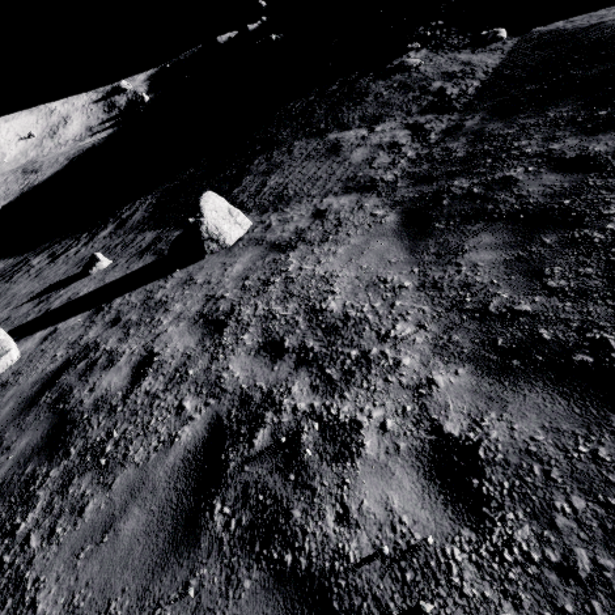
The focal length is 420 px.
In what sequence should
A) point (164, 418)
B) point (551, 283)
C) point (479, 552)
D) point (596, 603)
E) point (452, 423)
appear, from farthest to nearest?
point (164, 418) → point (551, 283) → point (452, 423) → point (479, 552) → point (596, 603)

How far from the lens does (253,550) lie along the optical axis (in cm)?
275

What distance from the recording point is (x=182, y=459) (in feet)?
12.0

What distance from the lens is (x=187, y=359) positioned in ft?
16.7

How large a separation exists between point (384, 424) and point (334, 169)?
759cm

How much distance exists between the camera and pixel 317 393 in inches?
146

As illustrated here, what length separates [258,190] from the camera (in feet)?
36.9

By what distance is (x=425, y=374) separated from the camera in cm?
339

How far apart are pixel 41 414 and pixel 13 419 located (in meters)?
0.60

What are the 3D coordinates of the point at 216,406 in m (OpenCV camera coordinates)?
(-0.88, 0.94, 4.10)

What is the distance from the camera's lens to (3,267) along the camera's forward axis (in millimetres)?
22654

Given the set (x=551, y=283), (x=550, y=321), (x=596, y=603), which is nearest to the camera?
(x=596, y=603)

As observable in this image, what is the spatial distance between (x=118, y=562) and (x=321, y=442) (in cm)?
167

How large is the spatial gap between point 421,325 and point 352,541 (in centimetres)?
199

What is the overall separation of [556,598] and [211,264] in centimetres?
693

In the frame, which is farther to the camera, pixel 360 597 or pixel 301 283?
pixel 301 283

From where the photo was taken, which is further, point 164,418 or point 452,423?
point 164,418

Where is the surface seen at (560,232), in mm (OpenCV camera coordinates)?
(2440, -736, 4021)

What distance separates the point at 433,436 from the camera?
2.91m

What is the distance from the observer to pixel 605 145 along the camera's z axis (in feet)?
16.0

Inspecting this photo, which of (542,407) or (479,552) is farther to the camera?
(542,407)

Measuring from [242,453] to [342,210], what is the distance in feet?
16.6

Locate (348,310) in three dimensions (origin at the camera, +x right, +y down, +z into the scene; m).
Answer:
(0.45, 0.02, 4.59)
